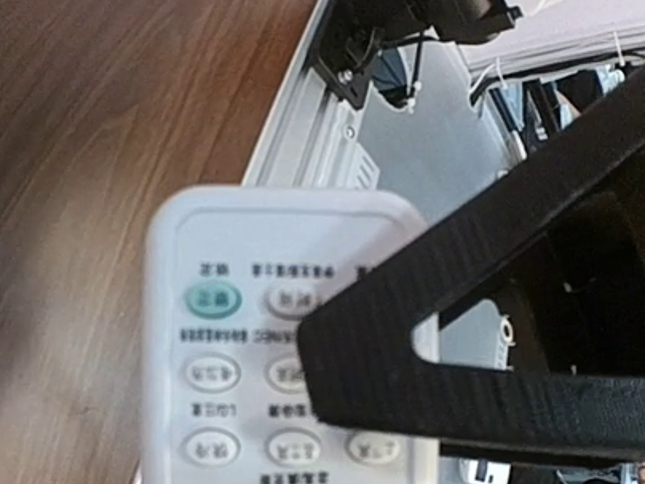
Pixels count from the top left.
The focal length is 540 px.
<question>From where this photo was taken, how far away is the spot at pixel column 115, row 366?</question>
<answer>24.1 cm</answer>
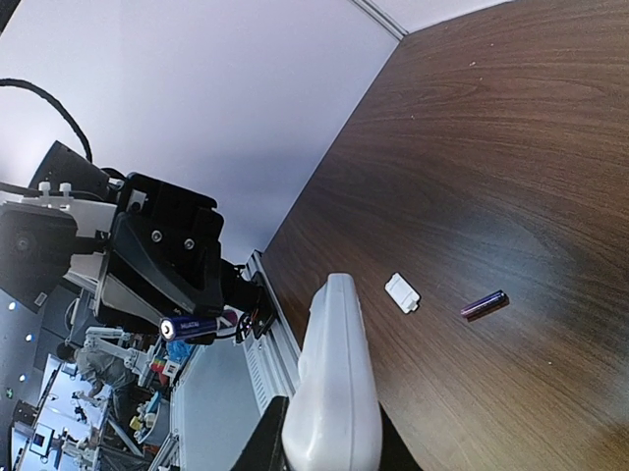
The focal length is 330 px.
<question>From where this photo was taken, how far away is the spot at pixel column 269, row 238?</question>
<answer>86.4 cm</answer>
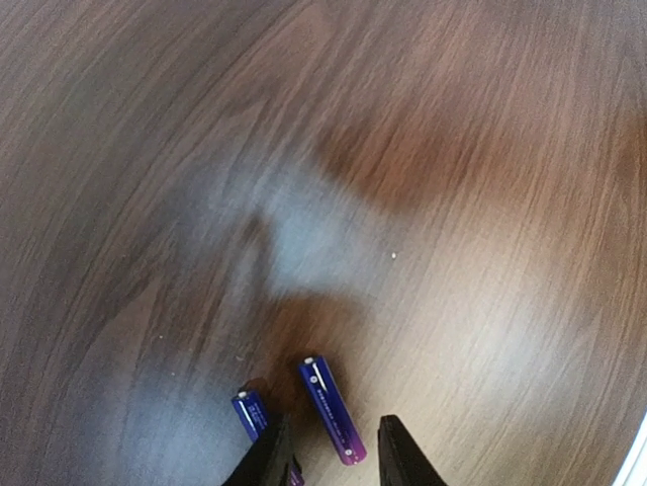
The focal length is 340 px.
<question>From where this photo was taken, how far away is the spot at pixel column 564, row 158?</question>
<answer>13.9 cm</answer>
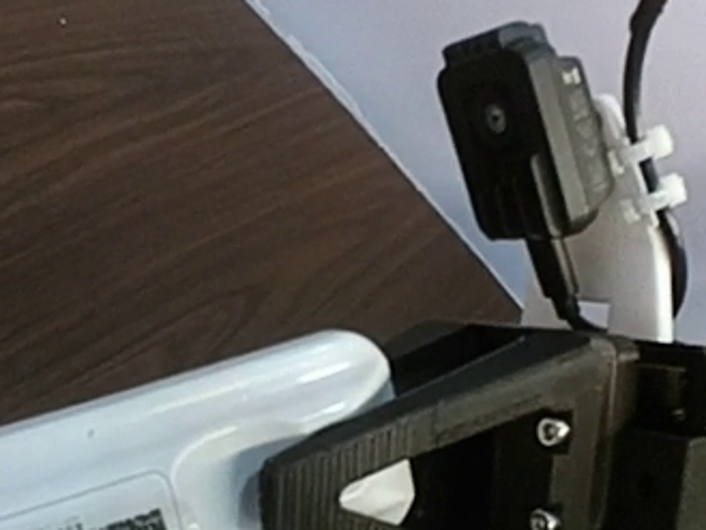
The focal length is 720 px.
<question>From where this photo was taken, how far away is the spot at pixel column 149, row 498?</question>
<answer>12.3 cm</answer>
